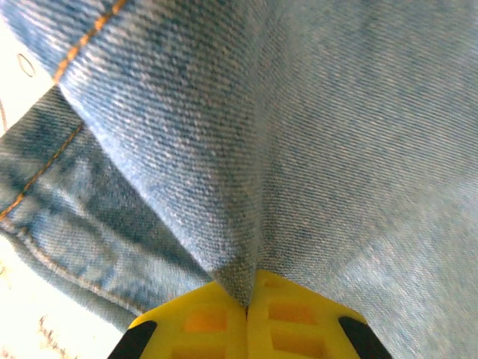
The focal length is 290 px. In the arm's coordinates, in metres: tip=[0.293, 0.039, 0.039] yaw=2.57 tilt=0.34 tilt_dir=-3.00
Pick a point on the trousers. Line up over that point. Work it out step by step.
Trousers: at (335, 149)
Going straight down, the gripper lands at: (234, 260)
Gap right in the picture ≈ 0.039 m
Gap up in the picture ≈ 0.041 m
Picture right, in the arm's axes = (cos(yaw), sin(yaw)) = (cos(2.57), sin(2.57)) = (-0.841, 0.541)
Picture up, in the arm's axes = (-sin(yaw), cos(yaw)) = (-0.541, -0.841)
Move = gap right · picture right + gap up · picture up = 0.039 · (-0.841, 0.541) + 0.041 · (-0.541, -0.841) = (-0.055, -0.013) m
Target = tip + move = (0.293, 0.039) + (-0.055, -0.013) = (0.238, 0.026) m
Distance to move = √((-0.055)² + (-0.013)²) = 0.057 m
Lined up already (within 0.02 m)? 0.057 ≥ 0.02, so no
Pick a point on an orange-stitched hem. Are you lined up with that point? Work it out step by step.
Orange-stitched hem: at (83, 41)
Going straight down, the gripper lands at: (234, 260)
Gap right in the picture ≈ -0.036 m
Gap up in the picture ≈ 0.069 m
Picture right, in the arm's axes = (cos(yaw), sin(yaw)) = (cos(2.57), sin(2.57)) = (-0.841, 0.541)
Picture up, in the arm's axes = (-sin(yaw), cos(yaw)) = (-0.541, -0.841)
Move = gap right · picture right + gap up · picture up = -0.036 · (-0.841, 0.541) + 0.069 · (-0.541, -0.841) = (-0.007, -0.078) m
Target = tip + move = (0.293, 0.039) + (-0.007, -0.078) = (0.286, -0.039) m
Distance to move = √((-0.007)² + (-0.078)²) = 0.078 m
Lined up (within 0.02 m)? 0.078 ≥ 0.02, so no
